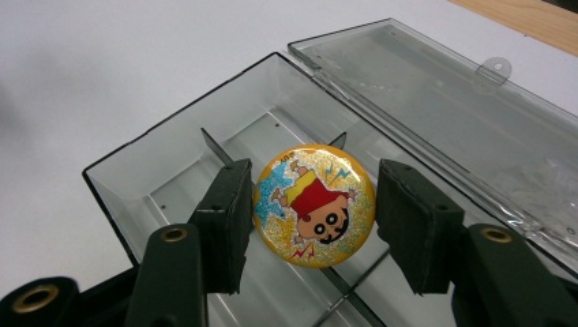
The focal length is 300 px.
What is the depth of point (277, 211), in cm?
9.1
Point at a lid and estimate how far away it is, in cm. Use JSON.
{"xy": [492, 136], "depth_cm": 18.2}
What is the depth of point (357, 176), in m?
0.092
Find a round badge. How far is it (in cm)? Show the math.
Position in the image: (314, 199)
Endpoints: (314, 145), (314, 267)
Apparent size = 267 − 145 = 122 px
Real size ≈ 3.8 cm
Depth = focal length × real size ÷ apparent size = 300 × 3.8 ÷ 122 = 9.3 cm
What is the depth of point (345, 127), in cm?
16.4
